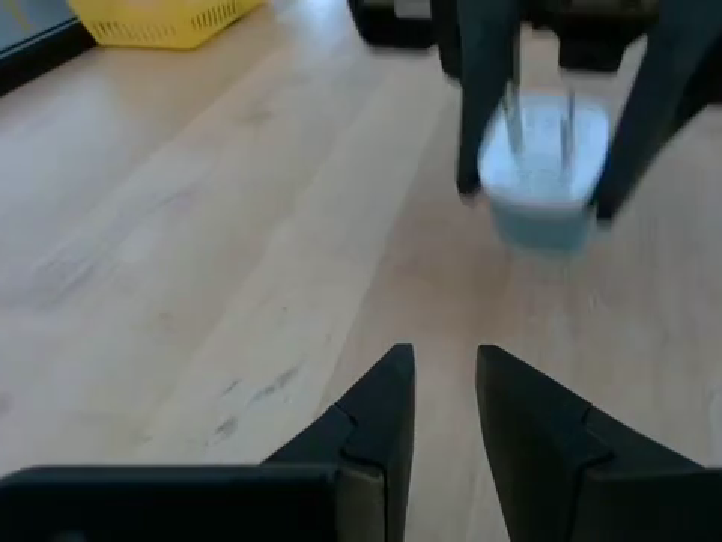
**Question:** Which of point [331, 204] and point [600, 191] is the camera farther from?
**Answer:** Point [331, 204].

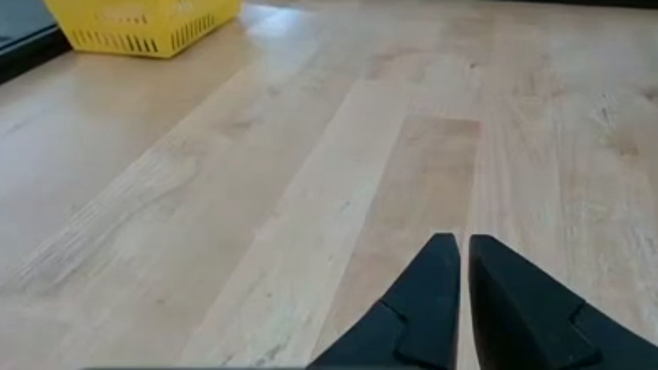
**Question:** Which of point [240, 39] and point [121, 255] is the camera farther from?
**Answer:** Point [240, 39].

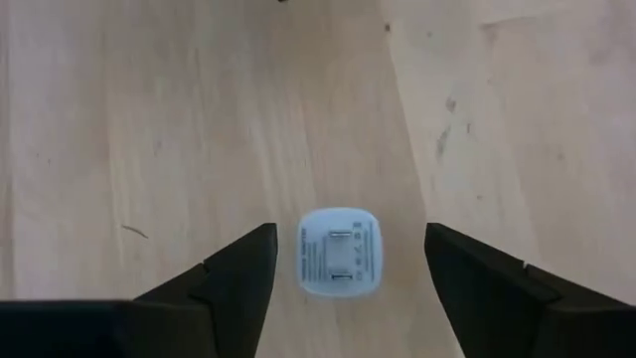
**Question:** Which of point [329, 264] and point [336, 342] is the camera farther from?
**Answer:** Point [336, 342].

